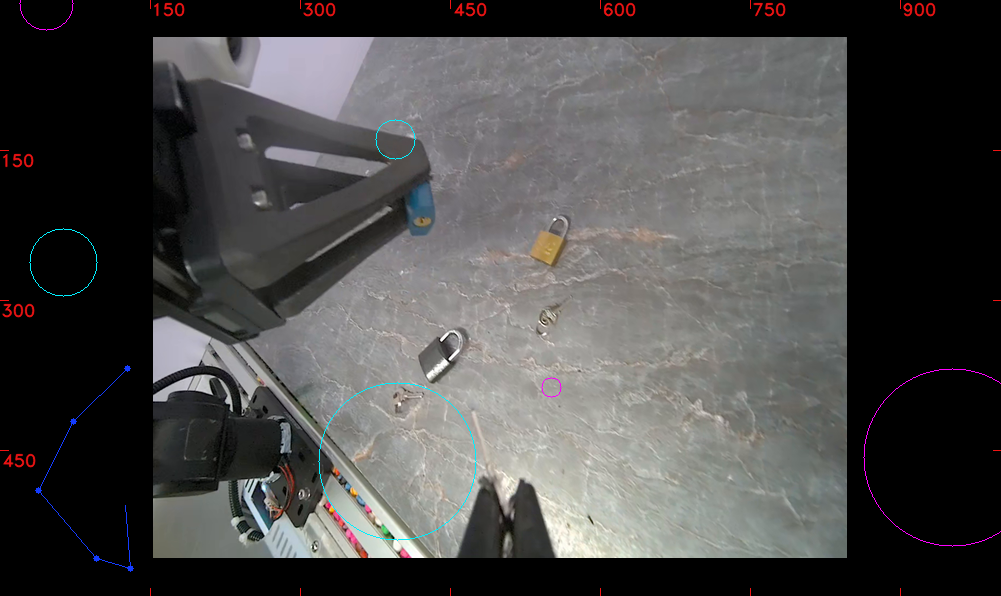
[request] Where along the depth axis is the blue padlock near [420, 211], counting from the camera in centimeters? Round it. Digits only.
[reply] 16
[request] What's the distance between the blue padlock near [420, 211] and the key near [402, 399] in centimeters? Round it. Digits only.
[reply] 25
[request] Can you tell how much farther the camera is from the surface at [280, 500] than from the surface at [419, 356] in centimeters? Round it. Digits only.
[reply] 6
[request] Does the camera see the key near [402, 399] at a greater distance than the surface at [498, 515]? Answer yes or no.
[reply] Yes.
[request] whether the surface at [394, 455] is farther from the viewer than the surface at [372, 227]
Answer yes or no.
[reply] Yes.
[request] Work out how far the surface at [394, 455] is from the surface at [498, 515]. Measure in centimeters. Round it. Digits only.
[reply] 31
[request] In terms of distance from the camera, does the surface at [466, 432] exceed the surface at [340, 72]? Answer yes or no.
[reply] No.
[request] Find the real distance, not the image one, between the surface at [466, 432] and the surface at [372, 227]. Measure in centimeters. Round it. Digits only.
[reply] 22
